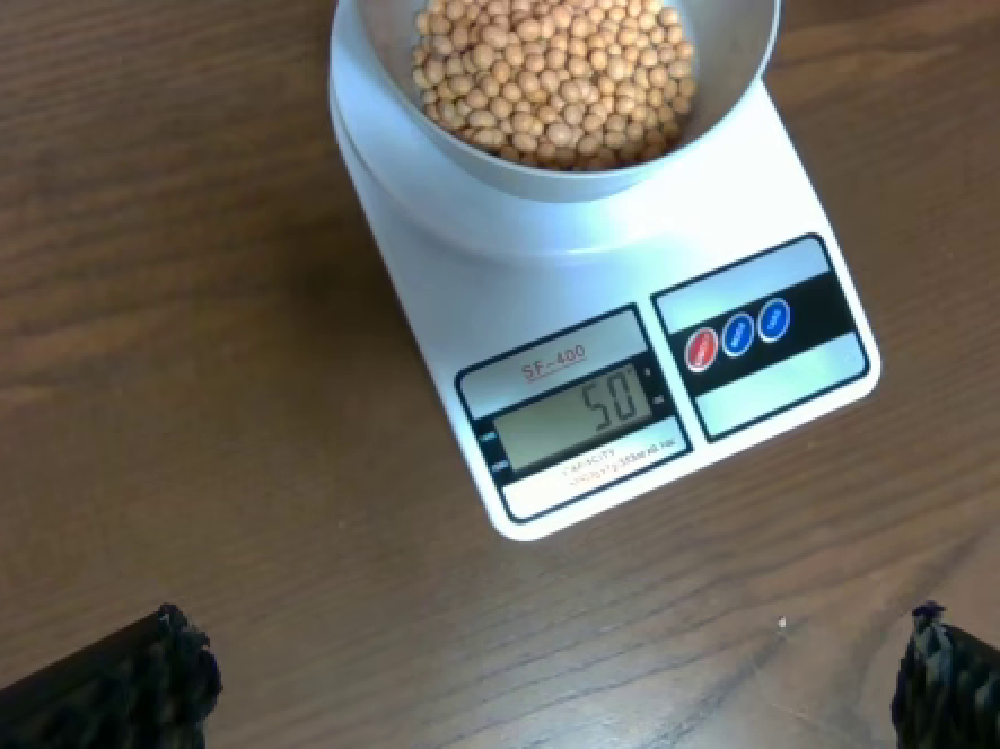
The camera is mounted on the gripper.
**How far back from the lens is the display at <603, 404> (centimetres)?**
~25.1 cm

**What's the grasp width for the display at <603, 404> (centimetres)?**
~1.8 cm

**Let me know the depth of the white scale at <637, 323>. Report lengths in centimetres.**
~25.3 cm

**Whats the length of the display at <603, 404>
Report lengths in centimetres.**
~5.0 cm

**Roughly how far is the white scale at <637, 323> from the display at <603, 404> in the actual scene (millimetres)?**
~30 mm

